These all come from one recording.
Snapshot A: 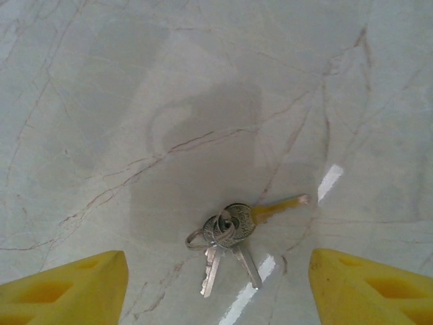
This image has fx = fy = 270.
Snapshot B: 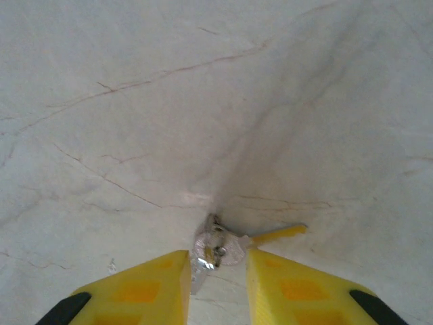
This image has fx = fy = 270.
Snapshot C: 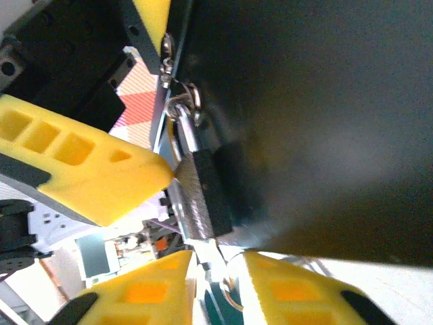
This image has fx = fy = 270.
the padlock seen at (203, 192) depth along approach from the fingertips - 0.9 cm
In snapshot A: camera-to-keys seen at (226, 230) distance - 11.1 cm
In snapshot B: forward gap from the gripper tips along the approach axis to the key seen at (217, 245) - 1.2 cm
